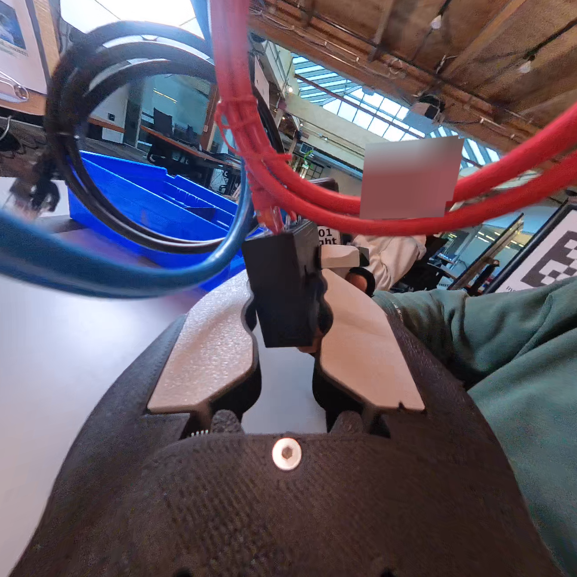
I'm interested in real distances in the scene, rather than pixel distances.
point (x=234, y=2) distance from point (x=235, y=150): 4 cm
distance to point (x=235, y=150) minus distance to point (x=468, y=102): -394 cm
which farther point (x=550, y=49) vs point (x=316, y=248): Point (x=550, y=49)
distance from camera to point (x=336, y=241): 28 cm
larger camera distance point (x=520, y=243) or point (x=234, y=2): Point (x=520, y=243)
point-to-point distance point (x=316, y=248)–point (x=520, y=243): 605 cm
